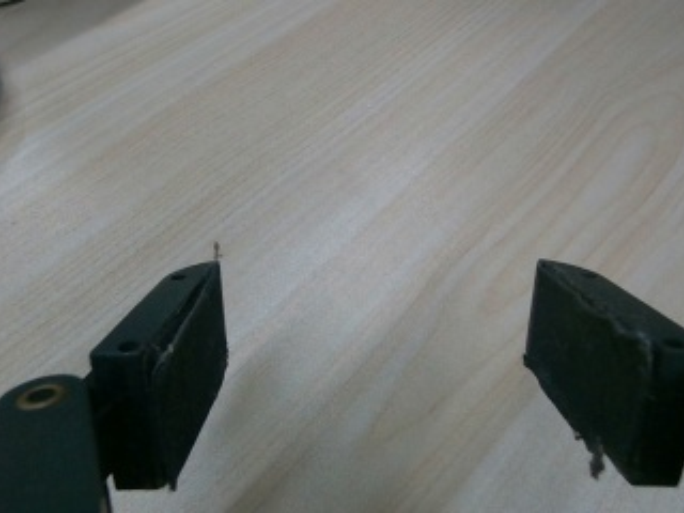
nearer to lens (pixel (253, 118) / pixel (614, 370)):
pixel (614, 370)
nearer to lens (pixel (323, 445) / pixel (167, 165)):
pixel (323, 445)
nearer to lens (pixel (514, 112) / pixel (584, 349)):
pixel (584, 349)
pixel (368, 137) distance from viewpoint:
16.0 centimetres
straight-line distance pixel (253, 118) to pixel (368, 137):
4.1 centimetres
